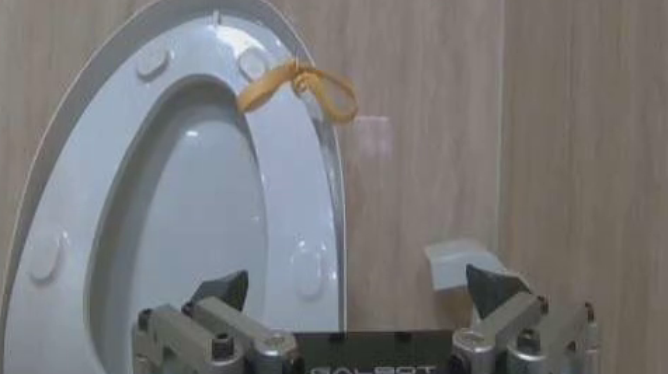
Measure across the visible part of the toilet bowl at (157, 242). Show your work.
Real size ~ 37.9 cm
Endpoints: (20, 212), (344, 283)
Size in the image = sqrt((344 - 20)**2 + (283 - 212)**2) = 332 px
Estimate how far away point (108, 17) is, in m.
0.72
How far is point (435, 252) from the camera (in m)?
0.64
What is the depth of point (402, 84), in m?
0.69
